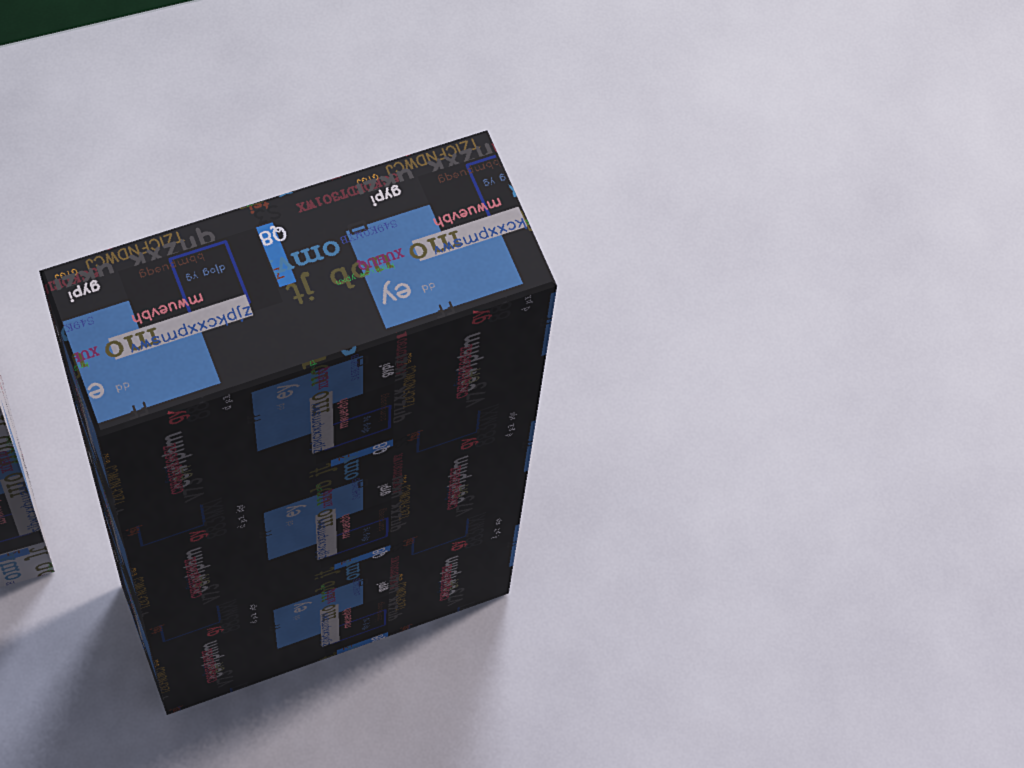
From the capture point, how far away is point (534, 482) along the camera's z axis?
1.984ft

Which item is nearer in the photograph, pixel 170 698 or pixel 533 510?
pixel 170 698

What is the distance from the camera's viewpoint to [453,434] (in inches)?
19.17

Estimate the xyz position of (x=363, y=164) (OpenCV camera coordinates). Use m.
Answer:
(-0.039, -0.058, 0.640)

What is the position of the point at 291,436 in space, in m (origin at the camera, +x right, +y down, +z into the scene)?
(-0.041, 0.010, 0.457)

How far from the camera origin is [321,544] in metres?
0.513

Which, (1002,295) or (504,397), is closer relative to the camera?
(504,397)

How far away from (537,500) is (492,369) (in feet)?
0.463

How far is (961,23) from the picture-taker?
0.669 metres

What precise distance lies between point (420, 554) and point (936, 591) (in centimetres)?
13.8

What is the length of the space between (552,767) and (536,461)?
3.09 inches

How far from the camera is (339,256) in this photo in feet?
1.450

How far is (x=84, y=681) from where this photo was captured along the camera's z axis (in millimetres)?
577

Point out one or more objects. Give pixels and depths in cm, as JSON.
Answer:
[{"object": "box", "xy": [311, 412], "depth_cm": 45.1}]

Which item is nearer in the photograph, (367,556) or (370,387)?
(370,387)

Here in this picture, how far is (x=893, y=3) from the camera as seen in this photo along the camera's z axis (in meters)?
0.671

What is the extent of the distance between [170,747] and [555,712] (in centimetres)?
9.1

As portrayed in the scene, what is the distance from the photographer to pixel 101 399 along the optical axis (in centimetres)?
42.7
